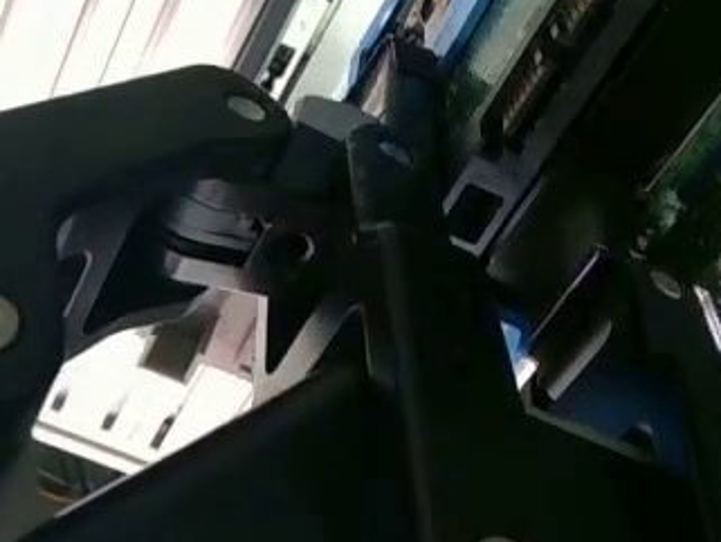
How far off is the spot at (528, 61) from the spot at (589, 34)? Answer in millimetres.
10 mm
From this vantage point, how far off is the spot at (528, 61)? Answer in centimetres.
12.3 cm
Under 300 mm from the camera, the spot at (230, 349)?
No
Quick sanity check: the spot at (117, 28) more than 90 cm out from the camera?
No
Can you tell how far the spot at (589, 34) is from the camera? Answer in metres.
0.116 m
